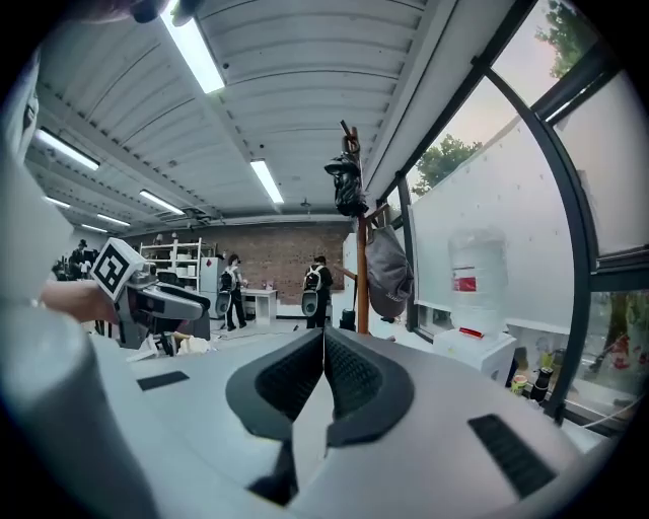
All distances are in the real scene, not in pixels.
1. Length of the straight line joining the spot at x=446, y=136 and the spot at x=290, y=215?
around 333 cm
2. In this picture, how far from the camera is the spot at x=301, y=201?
around 349 cm
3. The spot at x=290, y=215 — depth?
around 366 cm
